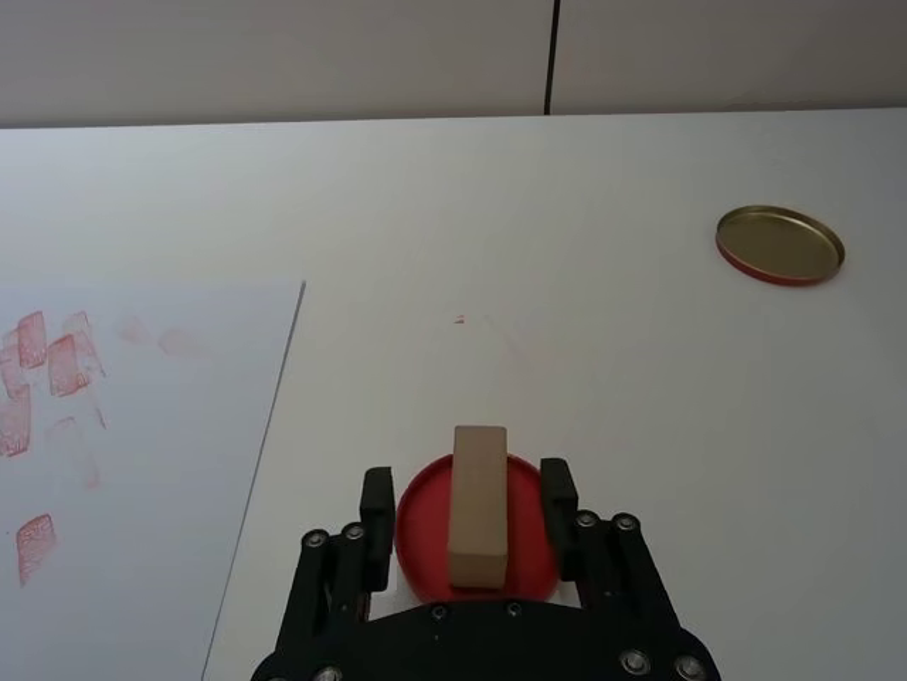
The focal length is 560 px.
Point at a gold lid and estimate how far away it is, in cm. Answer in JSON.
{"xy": [778, 243], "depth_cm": 32.4}
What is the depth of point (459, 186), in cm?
36.8
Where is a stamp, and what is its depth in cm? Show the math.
Location: (479, 502)
Endpoints: (478, 426), (478, 588)
Apparent size = 588 - 426 = 162 px
Actual size: about 4.9 cm
Distance from the camera = focal length * actual size / apparent size = 560 * 4.9 / 162 = 16.9 cm
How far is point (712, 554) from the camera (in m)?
0.213
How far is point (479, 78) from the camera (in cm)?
42.0
